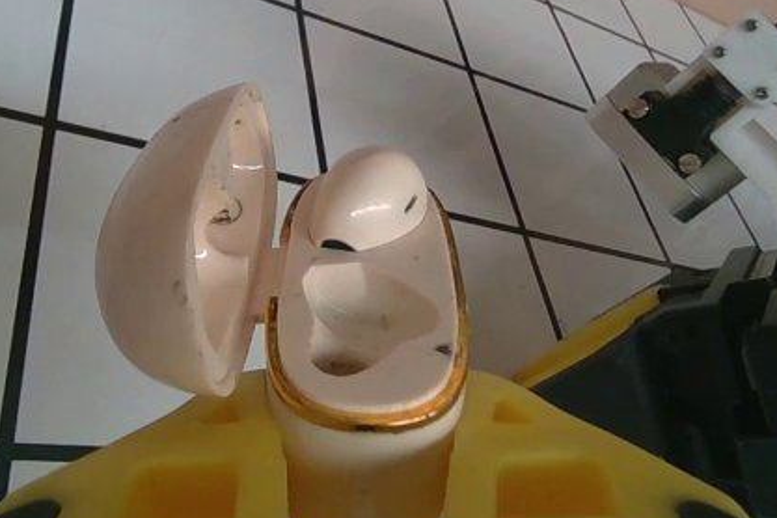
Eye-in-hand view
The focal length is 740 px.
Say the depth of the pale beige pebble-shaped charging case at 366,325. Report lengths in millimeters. Depth: 86 millimeters.
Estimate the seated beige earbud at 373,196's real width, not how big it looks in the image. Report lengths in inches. I'd say 0.6 inches.
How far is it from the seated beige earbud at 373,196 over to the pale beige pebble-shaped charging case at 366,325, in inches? Just about 0.7 inches.
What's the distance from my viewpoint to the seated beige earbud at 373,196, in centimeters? Looks like 9.5 centimeters.
